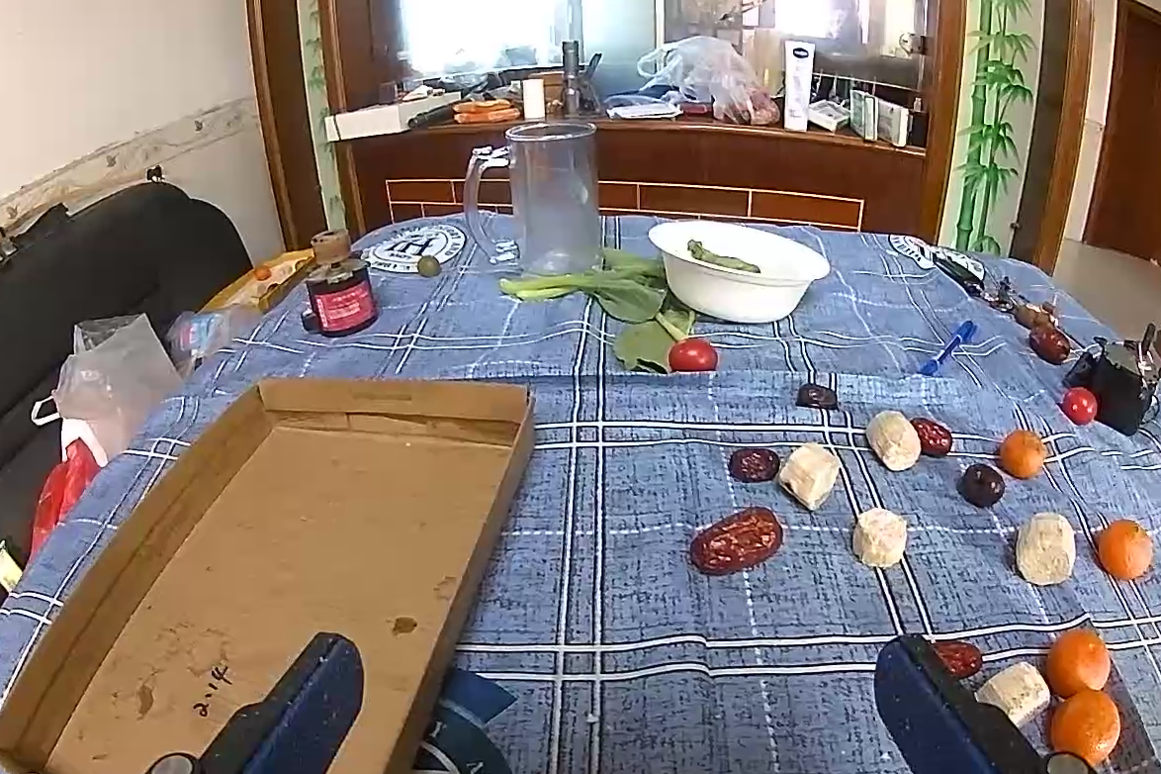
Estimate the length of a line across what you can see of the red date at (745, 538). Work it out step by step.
Physical span ≈ 4.5 cm
Edge pixels: (693, 565), (779, 522)
Span in the image = √((779 - 693)² + (565 - 522)²) = 96 px
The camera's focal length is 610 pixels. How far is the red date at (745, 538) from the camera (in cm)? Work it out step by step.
Depth = focal length × physical span / span in the image = 610 × 4.5 / 96 = 28.6 cm
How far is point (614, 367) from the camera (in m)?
0.426
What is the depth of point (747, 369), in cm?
42.4
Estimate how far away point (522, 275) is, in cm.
55.1
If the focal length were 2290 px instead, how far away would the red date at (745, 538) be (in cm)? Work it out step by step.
Depth = focal length × physical span / span in the image = 2290 × 4.5 / 96 = 107.3 cm
